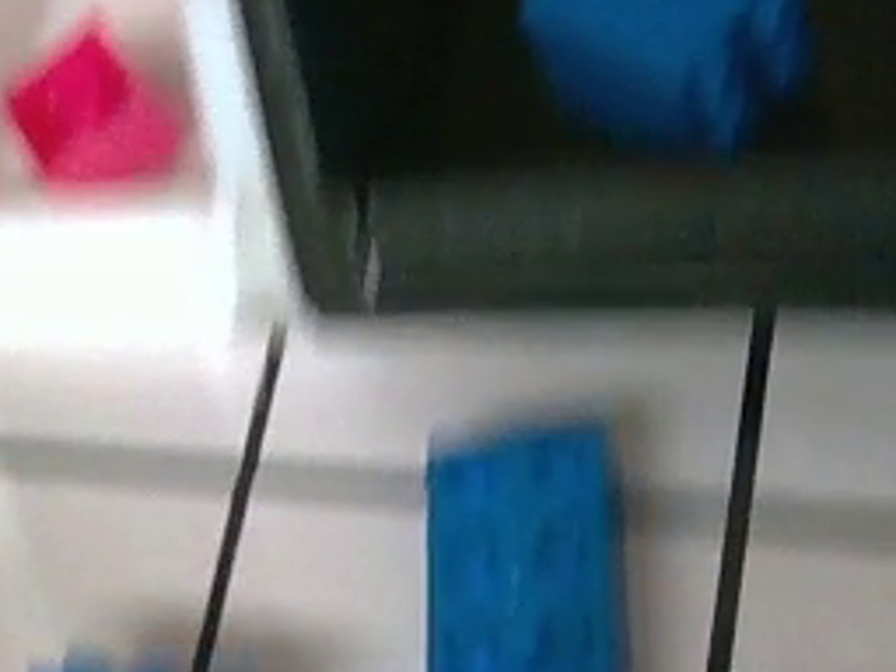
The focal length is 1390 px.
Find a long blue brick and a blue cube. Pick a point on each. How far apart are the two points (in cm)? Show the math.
Long blue brick: at (523, 593), depth ≈ 23.4 cm
Blue cube: at (666, 8), depth ≈ 24.5 cm
Difference across the image ≈ 10.6 cm
Depth difference = 24.5 − 23.4 = 1.1 cm
Distance = √(difference across the image² + depth difference²) = √(10.6² + 1.1²) = 10.7 cm
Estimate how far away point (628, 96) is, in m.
0.26
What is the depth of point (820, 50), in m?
0.26
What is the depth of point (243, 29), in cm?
23.3
